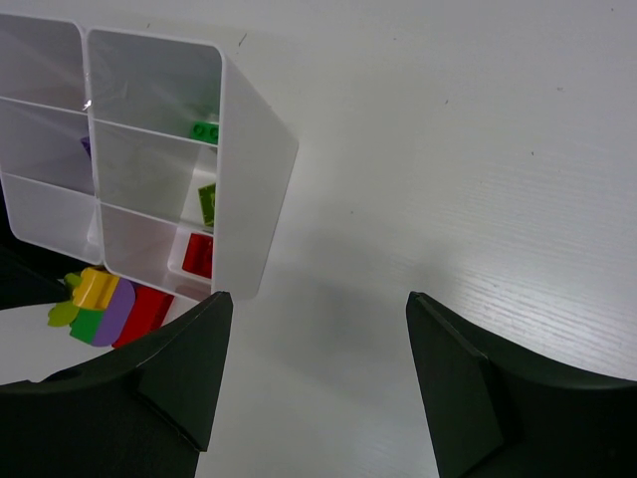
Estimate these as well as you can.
- the purple block at 122,301 horizontal offset from tool tip: left 16.1 centimetres
- lateral correction for the separate orange lego at 94,294: left
- tool tip to the purple block at 122,301 along axis: 9.2 centimetres
- fingertip plane to the separate orange lego at 94,294: 9.2 centimetres
